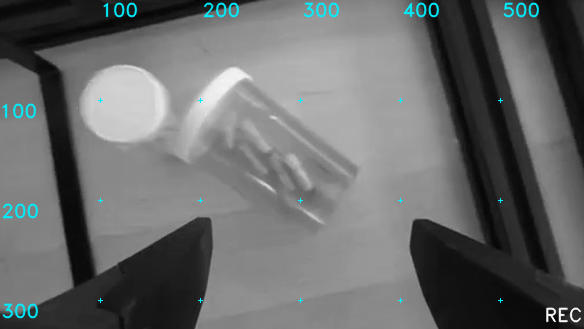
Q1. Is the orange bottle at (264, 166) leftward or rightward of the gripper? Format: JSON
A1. {"estimate": "left"}

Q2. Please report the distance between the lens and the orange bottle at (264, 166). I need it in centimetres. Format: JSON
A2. {"estimate_cm": 16.6}

